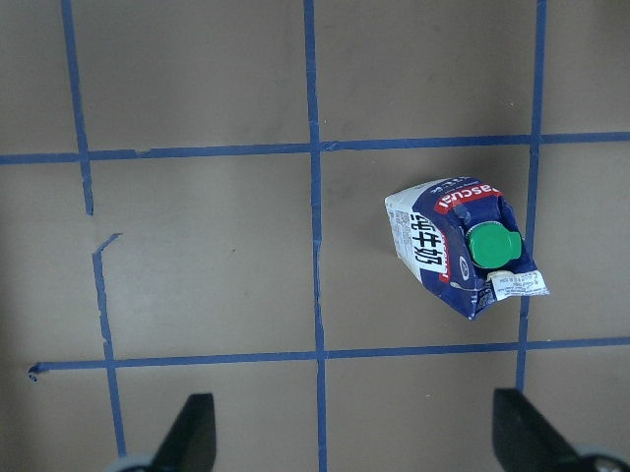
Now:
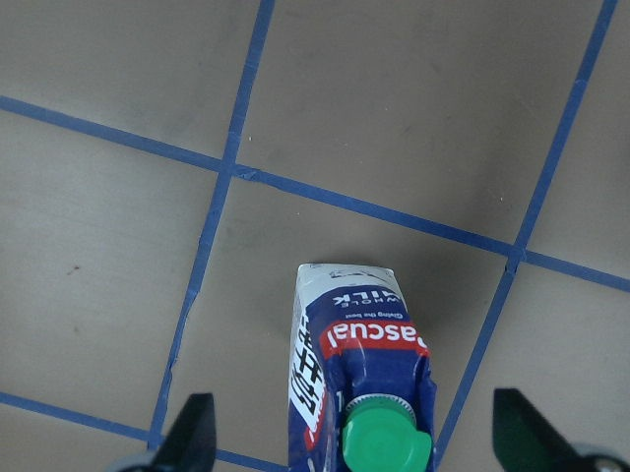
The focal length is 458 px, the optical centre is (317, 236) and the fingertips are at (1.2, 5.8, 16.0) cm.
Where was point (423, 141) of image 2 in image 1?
[444, 82]
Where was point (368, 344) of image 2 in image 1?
[465, 200]
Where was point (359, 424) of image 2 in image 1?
[477, 238]
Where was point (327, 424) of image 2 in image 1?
[456, 252]
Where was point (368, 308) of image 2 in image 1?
[456, 185]
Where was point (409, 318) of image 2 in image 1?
[482, 182]
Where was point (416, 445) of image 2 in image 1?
[512, 238]
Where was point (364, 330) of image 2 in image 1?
[460, 194]
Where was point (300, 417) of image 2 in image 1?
[432, 272]
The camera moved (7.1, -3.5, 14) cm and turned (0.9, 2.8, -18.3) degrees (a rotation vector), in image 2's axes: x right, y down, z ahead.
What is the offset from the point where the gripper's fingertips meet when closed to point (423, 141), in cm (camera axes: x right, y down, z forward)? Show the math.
Same point in image 1: (444, 82)
Lens distortion: small
Corrected for the turn = (444, 82) rotated by (-0.9, -2.8, 18.3) degrees = (460, 135)
Parallax in x = 460 - 423 = 37 px
Pixels from centre = 460 - 317 = 143 px
Depth = (focal length * move right - pixels from centre * move ahead) / parallax = (458 * 7.1 - 143 * 14) / 37 = (3251.8 - 2002) / 37 = 1249.8 / 37 = 33.8 cm
Right of the camera = (x - centre x) * depth / focal length = (423 - 317) * 33.8 / 458 = 7.8 cm
Down from the camera = (y - centre y) * depth / focal length = (141 - 236) * 33.8 / 458 = -7.0 cm
From the fingertips = (right, down, depth) - fingertips = (7.8, -7.0, 33.8) - (1.2, 5.8, 16.0) = (6.6, -12.8, 17.8) cm
Would closing now pinch that exact spot? no
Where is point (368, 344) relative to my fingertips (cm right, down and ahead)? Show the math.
Same point in image 1: (465, 200)
Lens distortion: small
Corrected for the turn = (465, 200) rotated by (-0.9, -2.8, 18.3) degrees = (444, 252)
Parallax in y = 252 - 344 = -92 px
Pixels from centre = 252 - 236 = 16 px
Depth = (focal length * move down - pixels from centre * move ahead) / parallax = (458 * (-3.5) - 16 * 14) / (-92) = (-1603 - 224) / (-92) = -1827 / (-92) = 19.9 cm
Right of the camera = (x - centre x) * depth / focal length = (368 - 317) * 19.9 / 458 = 2.2 cm
Down from the camera = (y - centre y) * depth / focal length = (344 - 236) * 19.9 / 458 = 4.7 cm
From the fingertips = (right, down, depth) - fingertips = (2.2, 4.7, 19.9) - (1.2, 5.8, 16.0) = (1.0, -1.1, 3.9) cm
Would closing now pinch that exact spot? no
